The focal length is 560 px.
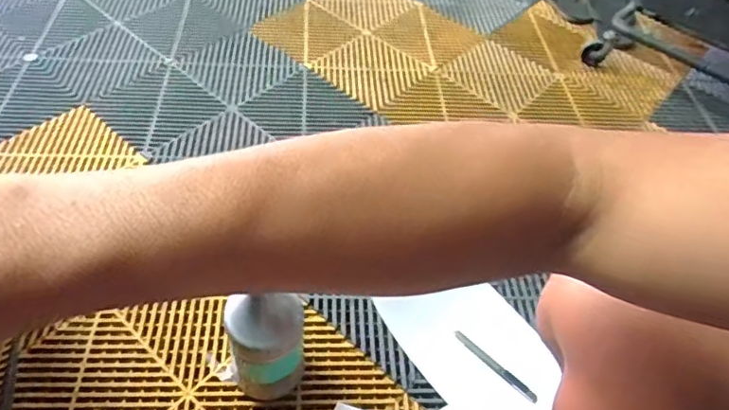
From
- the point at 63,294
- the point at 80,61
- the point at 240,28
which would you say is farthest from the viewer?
the point at 240,28

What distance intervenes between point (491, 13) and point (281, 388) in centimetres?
108.0

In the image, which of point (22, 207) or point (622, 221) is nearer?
point (22, 207)

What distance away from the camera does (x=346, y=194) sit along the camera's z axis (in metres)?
0.23

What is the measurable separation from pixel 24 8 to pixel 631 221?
54.97 inches

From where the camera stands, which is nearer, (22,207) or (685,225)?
(22,207)

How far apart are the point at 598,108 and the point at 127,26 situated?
1032 millimetres

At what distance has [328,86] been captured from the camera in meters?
1.17

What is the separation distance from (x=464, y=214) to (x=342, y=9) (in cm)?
124.5

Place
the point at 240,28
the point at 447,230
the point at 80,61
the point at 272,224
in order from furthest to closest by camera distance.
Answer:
the point at 240,28 → the point at 80,61 → the point at 447,230 → the point at 272,224

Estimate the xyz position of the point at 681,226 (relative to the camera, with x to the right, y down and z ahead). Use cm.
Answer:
(12.3, 0.8, 22.4)

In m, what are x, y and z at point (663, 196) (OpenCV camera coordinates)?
(0.119, -0.004, 0.228)

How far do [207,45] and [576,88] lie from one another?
2.618ft

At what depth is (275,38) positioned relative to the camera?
1.27 meters

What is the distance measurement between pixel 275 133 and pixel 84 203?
89.0 cm

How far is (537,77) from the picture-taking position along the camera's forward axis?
48.48 inches

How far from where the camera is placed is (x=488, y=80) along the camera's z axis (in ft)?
3.97

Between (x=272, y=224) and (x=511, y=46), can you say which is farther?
(x=511, y=46)

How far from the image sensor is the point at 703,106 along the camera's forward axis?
119.3cm

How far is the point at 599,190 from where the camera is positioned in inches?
9.52

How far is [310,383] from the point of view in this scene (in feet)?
2.46

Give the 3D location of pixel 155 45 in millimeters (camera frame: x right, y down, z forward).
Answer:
(-449, -342, 1192)

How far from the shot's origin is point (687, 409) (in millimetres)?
353
